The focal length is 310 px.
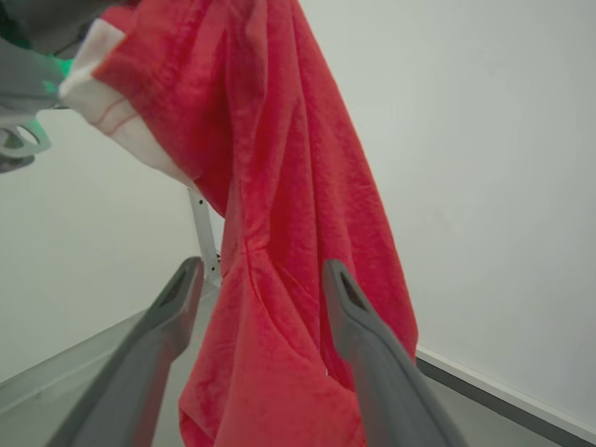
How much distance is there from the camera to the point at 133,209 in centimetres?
70.0

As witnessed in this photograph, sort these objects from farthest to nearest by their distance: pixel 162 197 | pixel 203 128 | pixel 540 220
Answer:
pixel 162 197 → pixel 540 220 → pixel 203 128

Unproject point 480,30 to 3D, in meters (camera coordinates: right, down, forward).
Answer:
(0.253, -0.269, 0.457)

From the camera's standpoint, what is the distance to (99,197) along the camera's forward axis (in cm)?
63.8

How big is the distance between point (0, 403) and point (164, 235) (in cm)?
49.7

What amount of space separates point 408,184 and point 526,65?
234 millimetres

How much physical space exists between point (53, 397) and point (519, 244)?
0.929m

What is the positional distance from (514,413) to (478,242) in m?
0.350

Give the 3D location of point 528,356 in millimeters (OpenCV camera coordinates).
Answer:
(404, 234, 543)

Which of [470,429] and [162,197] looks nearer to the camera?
[470,429]

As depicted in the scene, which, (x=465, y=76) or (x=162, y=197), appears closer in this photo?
(x=465, y=76)

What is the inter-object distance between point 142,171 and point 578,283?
2.765 feet

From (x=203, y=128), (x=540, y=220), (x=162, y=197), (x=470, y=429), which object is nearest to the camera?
(x=203, y=128)

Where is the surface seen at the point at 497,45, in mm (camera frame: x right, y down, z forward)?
(272, -243, 449)

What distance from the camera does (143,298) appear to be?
0.753m

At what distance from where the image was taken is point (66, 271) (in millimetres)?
609

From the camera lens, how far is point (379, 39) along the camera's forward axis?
0.554 meters

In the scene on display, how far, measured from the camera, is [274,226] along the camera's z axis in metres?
0.121

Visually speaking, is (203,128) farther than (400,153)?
No

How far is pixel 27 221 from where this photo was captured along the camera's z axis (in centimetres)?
53.8

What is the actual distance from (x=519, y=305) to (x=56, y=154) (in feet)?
2.924

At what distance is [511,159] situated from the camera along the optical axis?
0.479 metres

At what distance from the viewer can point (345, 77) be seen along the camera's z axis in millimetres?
618
